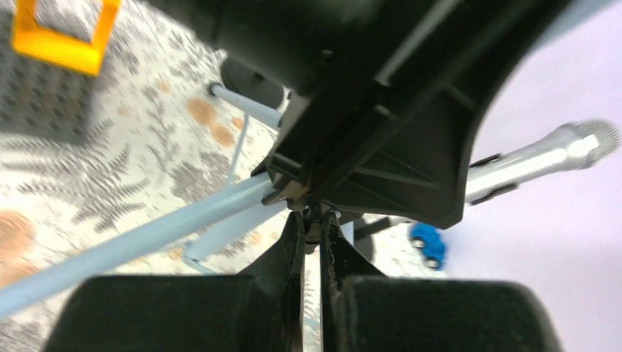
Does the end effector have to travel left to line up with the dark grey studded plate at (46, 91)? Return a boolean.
True

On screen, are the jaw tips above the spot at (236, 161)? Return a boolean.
False

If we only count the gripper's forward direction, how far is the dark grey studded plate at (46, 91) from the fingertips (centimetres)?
~16.6 centimetres

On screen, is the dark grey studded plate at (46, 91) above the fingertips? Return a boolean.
True

